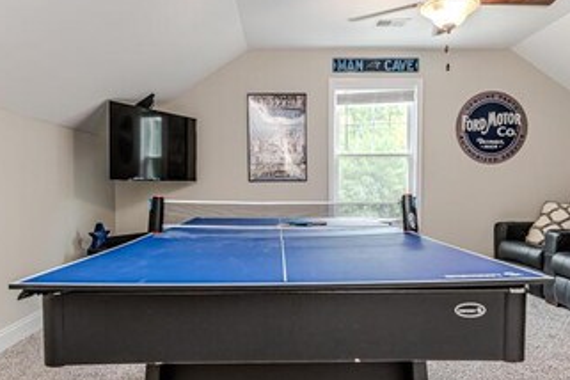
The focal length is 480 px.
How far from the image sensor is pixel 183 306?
1126 mm

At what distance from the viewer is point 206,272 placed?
1.29 meters

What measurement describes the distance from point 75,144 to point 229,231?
2.20 m

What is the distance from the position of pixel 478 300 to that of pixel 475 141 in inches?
165

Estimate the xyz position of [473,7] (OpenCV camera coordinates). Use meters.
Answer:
(1.06, -1.01, 2.73)

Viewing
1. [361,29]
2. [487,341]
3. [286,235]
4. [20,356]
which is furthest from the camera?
[361,29]

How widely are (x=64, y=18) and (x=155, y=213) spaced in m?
1.22

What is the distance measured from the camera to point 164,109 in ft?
16.1

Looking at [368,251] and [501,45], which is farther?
[501,45]

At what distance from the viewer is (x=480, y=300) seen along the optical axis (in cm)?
113

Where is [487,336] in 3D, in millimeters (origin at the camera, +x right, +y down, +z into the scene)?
(481, 350, 1121)

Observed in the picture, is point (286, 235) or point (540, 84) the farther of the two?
point (540, 84)

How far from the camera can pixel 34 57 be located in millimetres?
2821

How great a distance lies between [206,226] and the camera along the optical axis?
9.22 ft

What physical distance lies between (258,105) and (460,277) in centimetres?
399

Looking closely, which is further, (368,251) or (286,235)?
(286,235)

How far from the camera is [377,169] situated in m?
5.04

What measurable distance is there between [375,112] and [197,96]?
183cm

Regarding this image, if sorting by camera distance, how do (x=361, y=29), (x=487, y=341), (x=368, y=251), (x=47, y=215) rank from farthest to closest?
(x=361, y=29) → (x=47, y=215) → (x=368, y=251) → (x=487, y=341)

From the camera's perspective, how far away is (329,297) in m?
1.12

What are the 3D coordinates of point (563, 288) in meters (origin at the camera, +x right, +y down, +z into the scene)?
(2.19, 0.78, 3.72)

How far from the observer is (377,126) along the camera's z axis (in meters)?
5.04

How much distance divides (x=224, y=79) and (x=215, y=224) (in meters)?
2.39
